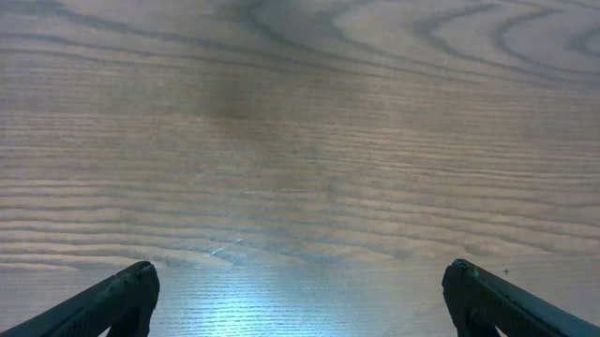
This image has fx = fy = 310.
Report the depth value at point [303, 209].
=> 30.3 centimeters
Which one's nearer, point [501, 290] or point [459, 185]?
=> Point [501, 290]
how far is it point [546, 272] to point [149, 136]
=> 44.3 centimeters
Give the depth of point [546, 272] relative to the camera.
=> 33.3 centimeters
